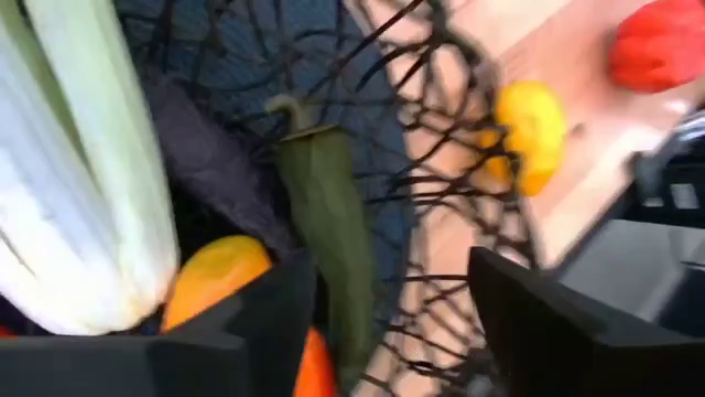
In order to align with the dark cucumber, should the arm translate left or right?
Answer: left
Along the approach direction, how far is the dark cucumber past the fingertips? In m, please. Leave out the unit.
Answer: 0.056
